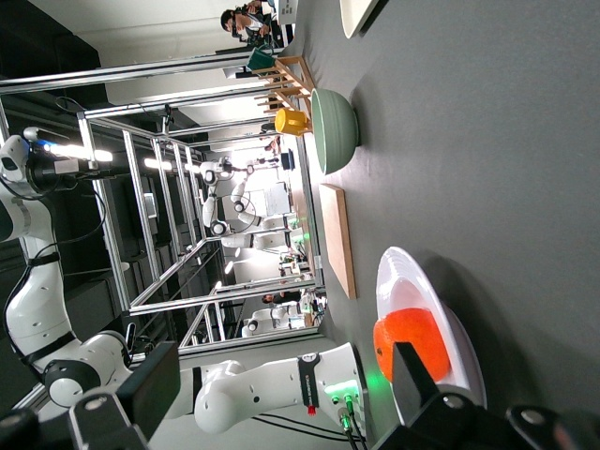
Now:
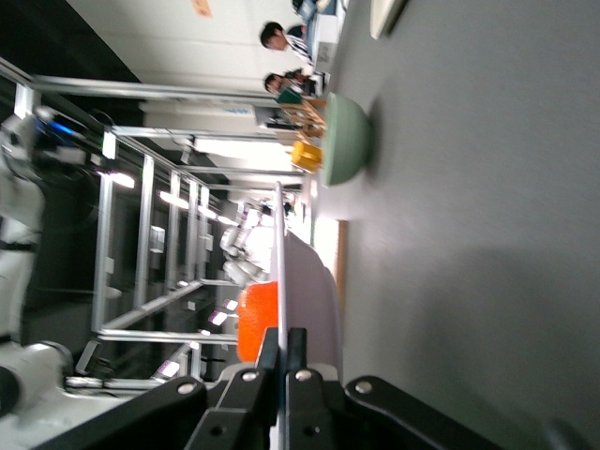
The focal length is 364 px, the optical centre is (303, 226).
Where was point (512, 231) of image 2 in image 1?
[483, 265]
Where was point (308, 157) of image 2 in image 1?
[293, 123]
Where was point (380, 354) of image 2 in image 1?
hidden
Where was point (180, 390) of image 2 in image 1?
on the gripper
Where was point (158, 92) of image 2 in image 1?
[120, 73]
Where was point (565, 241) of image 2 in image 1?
[516, 287]
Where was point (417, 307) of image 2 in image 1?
hidden
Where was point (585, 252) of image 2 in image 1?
[527, 298]
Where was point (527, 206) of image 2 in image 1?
[492, 253]
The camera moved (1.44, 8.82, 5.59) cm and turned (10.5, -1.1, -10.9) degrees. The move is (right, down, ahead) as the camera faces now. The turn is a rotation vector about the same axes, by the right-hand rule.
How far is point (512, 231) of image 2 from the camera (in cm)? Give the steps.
Match in image 1: (483, 265)
Lens distortion: small
With the camera's turn undone = (483, 265) rotated by (-10.5, 1.1, 10.9) degrees = (483, 372)
Parallax in y = 372 - 231 = 141 px
Pixels from centre = 372 - 226 = 146 px
Depth = (focal length × move down - pixels from centre × move ahead) / parallax = (364 × 8.82 - 146 × 5.59) / 141 = (3210.48 - 816.14) / 141 = 2394.34 / 141 = 17.0 cm
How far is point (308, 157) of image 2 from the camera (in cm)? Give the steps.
Match in image 1: (293, 123)
Lens distortion: small
With the camera's turn undone = (293, 123) rotated by (-10.5, 1.1, 10.9) degrees = (313, 192)
Parallax in y = 192 - 157 = 35 px
Pixels from centre = 192 - 226 = -34 px
Depth = (focal length × move down - pixels from centre × move ahead) / parallax = (364 × 8.82 - (-34) × 5.59) / 35 = (3210.48 - (-190.06)) / 35 = 3400.54 / 35 = 97.2 cm
